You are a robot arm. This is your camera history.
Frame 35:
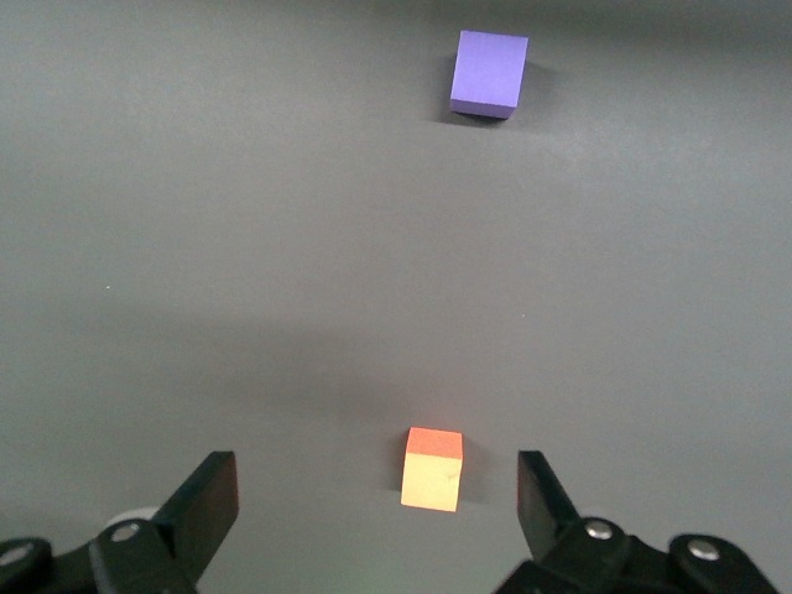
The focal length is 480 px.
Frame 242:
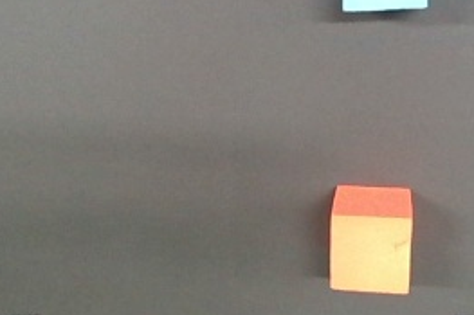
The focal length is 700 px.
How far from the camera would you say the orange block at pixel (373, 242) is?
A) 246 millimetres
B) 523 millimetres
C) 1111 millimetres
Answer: B)
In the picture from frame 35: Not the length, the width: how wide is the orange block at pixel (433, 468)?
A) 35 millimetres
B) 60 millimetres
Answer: B)
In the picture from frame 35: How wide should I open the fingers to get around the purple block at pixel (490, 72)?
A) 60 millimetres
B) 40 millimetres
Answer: A)
